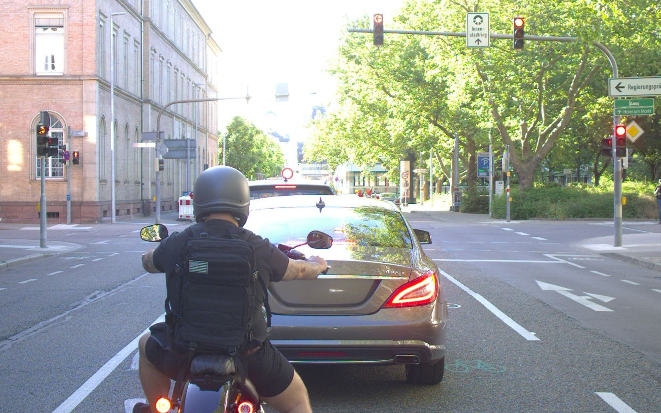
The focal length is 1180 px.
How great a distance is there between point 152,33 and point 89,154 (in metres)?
14.1

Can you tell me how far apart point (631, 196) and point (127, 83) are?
23.0 metres

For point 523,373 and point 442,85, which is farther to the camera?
point 442,85

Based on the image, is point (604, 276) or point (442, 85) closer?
point (604, 276)

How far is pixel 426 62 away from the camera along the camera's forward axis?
229 feet

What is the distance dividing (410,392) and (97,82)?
41538 millimetres

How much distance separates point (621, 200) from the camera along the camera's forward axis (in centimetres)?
5194

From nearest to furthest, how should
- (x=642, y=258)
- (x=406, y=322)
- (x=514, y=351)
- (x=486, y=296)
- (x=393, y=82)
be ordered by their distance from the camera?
(x=406, y=322) → (x=514, y=351) → (x=486, y=296) → (x=642, y=258) → (x=393, y=82)

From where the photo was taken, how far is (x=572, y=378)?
31.1 ft

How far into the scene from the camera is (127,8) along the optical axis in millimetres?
53188

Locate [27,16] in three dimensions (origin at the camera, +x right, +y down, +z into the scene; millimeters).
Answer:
(-12338, -7564, 48290)

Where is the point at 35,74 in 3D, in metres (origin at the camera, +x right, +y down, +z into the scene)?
(-11.99, -5.21, 48.26)

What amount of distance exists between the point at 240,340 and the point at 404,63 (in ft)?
219

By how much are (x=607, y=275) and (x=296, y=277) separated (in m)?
16.7

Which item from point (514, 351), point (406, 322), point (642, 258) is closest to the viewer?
point (406, 322)

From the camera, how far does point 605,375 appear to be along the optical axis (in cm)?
967

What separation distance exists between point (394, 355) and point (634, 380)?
8.41 feet

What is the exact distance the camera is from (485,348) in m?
11.1

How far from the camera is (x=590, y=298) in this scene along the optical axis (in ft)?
54.4

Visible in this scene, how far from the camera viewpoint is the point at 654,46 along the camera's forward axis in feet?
163

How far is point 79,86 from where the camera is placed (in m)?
48.3

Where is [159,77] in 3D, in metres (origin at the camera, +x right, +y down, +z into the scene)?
(-8.70, -6.36, 60.74)

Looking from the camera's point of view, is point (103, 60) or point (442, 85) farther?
point (442, 85)
